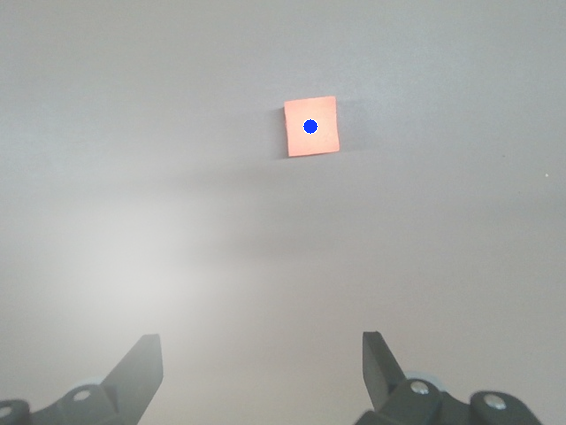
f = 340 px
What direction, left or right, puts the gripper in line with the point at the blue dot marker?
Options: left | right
right

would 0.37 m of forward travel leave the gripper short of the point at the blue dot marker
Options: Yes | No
No

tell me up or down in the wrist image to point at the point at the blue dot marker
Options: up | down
up

